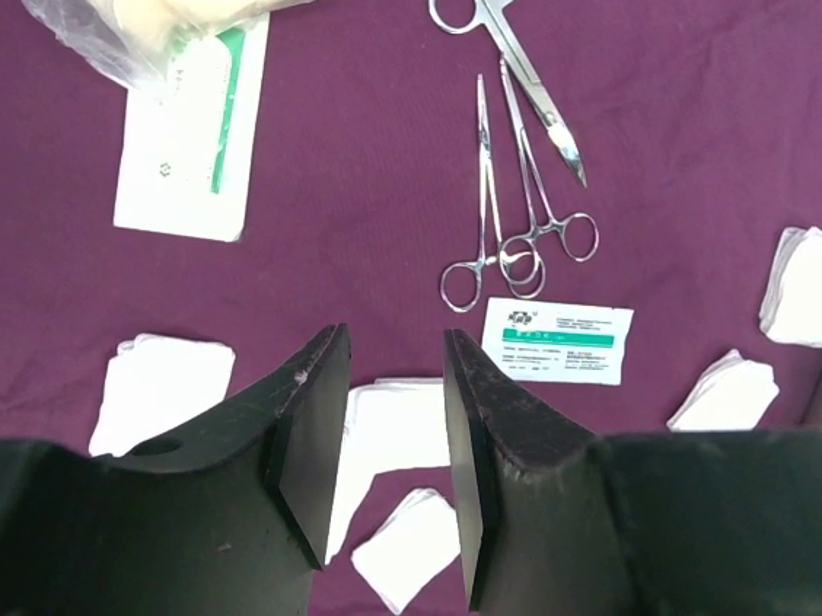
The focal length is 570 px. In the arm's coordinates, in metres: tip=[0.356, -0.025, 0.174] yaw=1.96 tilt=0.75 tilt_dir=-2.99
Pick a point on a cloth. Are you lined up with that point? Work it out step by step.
Cloth: pixel (802, 306)
Spot straight below the gripper: (340, 257)
Gap right in the picture ≈ 0.286 m
Gap up in the picture ≈ -0.038 m
Picture right, in the arm's axes = (cos(yaw), sin(yaw)) = (cos(1.96), sin(1.96)) = (-0.379, 0.925)
Picture up, in the arm's axes = (-sin(yaw), cos(yaw)) = (-0.925, -0.379)
Move = gap right * picture right + gap up * picture up = 0.286 * (-0.379, 0.925) + (-0.038) * (-0.925, -0.379) = (-0.073, 0.279) m
New position = tip + move = (0.356, -0.025) + (-0.073, 0.279) = (0.283, 0.254) m
Length of the move = sqrt((-0.073)^2 + 0.279^2) = 0.288 m
Lined up (within 0.02 m)? 0.288 >= 0.02, so no
